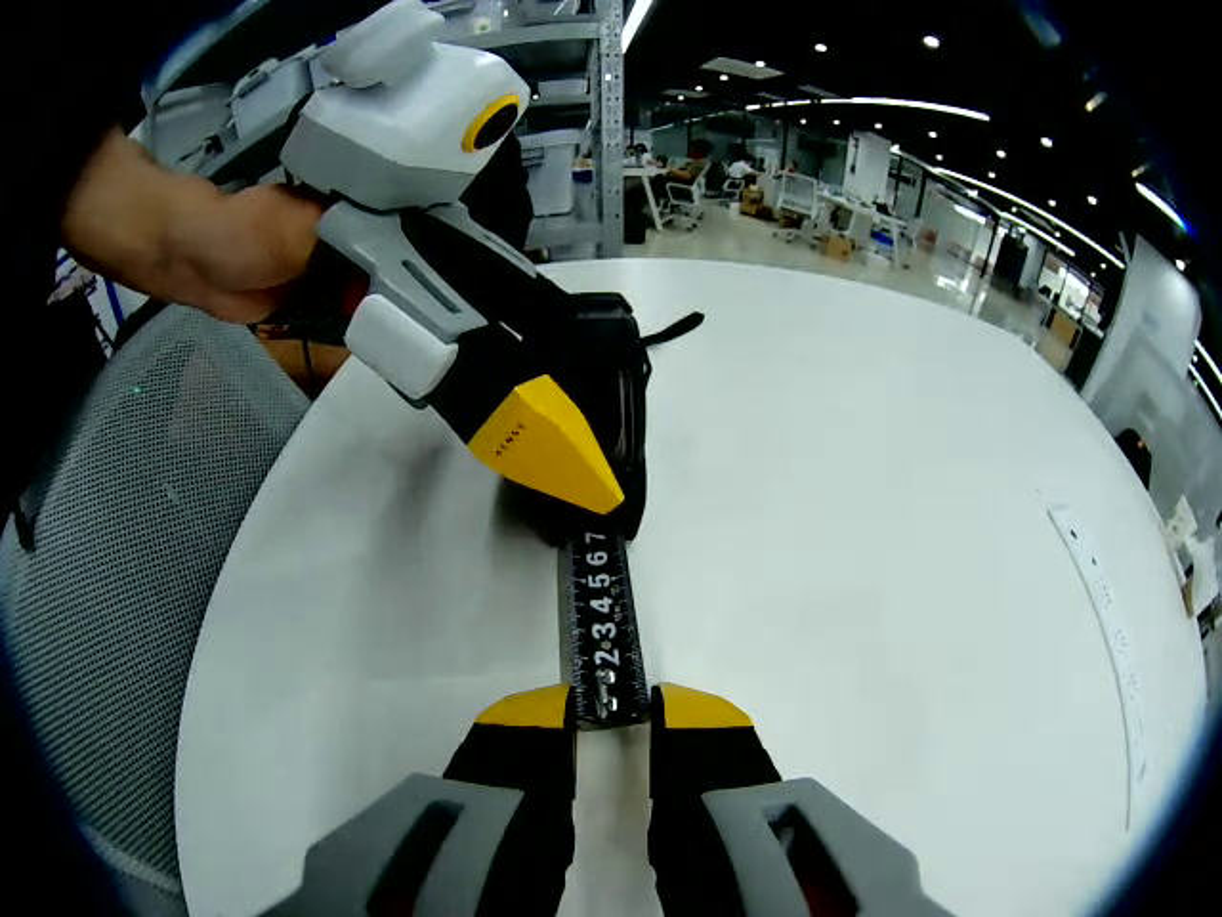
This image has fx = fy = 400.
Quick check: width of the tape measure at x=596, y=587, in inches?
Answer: About 0.9 in.
